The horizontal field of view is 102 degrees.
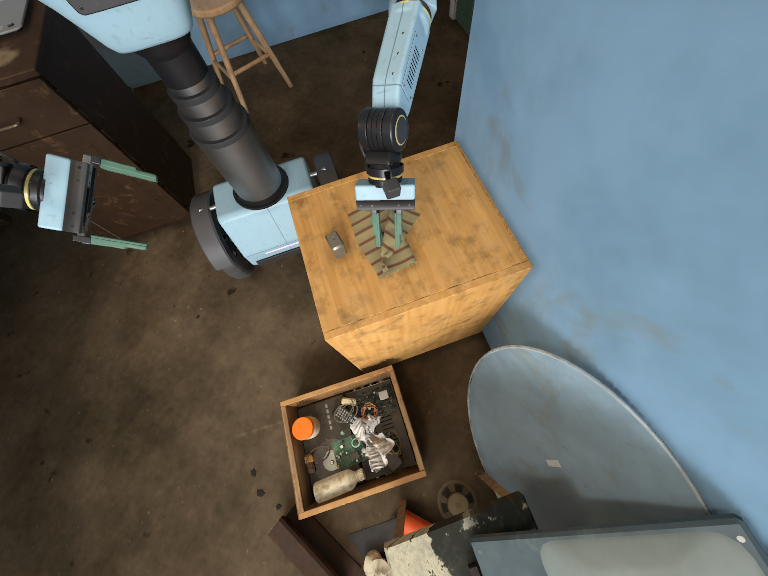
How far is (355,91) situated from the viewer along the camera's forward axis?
1768 millimetres

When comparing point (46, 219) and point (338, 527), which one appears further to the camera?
point (338, 527)

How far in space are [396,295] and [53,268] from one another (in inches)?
71.24

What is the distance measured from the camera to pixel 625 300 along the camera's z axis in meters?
0.460

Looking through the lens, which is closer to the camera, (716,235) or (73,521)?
(716,235)

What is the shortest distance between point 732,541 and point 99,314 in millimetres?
1963

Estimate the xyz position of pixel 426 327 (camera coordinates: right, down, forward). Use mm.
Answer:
(114, 106, 832)

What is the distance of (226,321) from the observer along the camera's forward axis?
4.269 feet

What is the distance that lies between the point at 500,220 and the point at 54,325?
186.9 cm

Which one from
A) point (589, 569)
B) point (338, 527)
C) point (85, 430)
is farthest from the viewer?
point (85, 430)

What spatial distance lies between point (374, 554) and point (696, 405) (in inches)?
37.23

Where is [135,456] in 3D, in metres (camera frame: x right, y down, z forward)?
(-0.907, 0.615, 1.131)

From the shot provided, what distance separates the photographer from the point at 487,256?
683mm

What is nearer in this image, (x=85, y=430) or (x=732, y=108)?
(x=732, y=108)

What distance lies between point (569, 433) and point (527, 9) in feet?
2.607

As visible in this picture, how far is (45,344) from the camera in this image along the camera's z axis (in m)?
1.336

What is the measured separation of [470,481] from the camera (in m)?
1.010

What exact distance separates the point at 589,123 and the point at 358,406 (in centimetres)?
97.2

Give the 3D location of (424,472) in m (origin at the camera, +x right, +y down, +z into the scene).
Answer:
(0.118, 0.537, 0.902)

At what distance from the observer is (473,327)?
41.60 inches

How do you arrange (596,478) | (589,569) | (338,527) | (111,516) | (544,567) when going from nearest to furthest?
(589,569), (544,567), (596,478), (338,527), (111,516)

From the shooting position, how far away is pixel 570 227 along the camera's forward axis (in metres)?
0.521

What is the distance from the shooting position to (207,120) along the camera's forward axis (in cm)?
76.0
